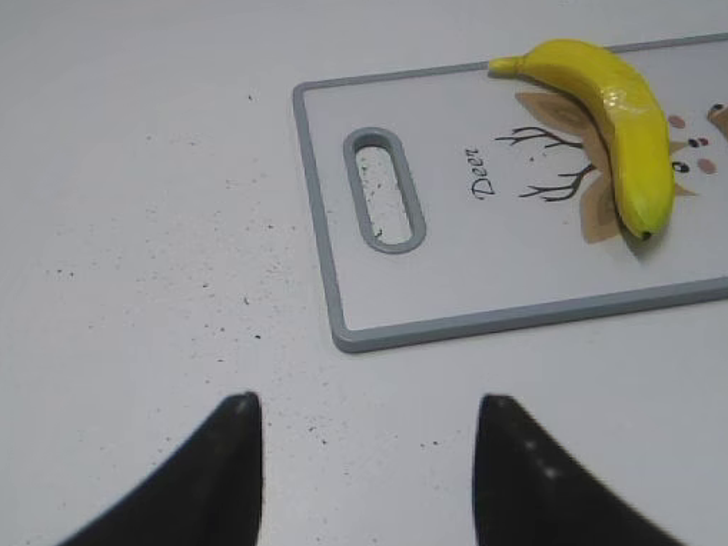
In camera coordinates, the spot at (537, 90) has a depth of 47.7cm.
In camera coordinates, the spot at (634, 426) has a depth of 34.6cm.
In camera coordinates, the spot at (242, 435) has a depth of 10.1cm.
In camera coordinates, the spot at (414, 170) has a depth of 43.9cm.
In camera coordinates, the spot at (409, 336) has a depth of 36.7cm.
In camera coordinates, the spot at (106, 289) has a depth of 39.3cm.
